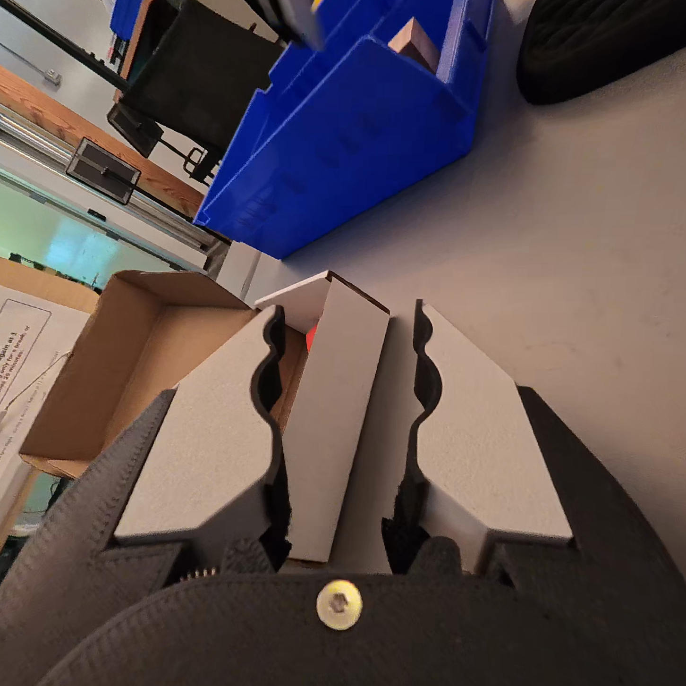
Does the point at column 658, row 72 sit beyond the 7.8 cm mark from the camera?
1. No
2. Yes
2
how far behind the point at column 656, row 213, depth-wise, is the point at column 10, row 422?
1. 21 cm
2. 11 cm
1
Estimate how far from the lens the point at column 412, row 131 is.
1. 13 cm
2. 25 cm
2
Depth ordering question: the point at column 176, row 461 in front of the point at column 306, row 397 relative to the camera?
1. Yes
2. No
1
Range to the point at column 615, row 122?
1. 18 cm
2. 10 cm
1
